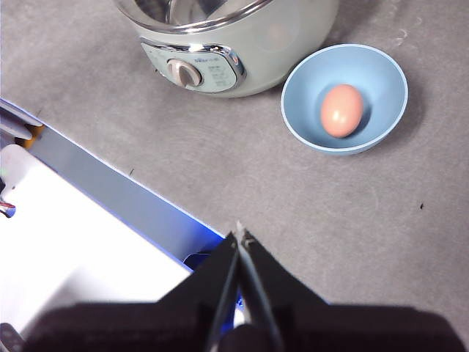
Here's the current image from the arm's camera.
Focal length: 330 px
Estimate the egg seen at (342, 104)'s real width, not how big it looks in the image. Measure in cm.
About 4.3 centimetres
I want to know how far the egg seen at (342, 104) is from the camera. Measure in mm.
About 345 millimetres
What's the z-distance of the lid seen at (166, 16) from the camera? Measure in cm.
About 40.4 centimetres
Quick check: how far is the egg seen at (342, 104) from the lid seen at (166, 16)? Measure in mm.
About 237 millimetres
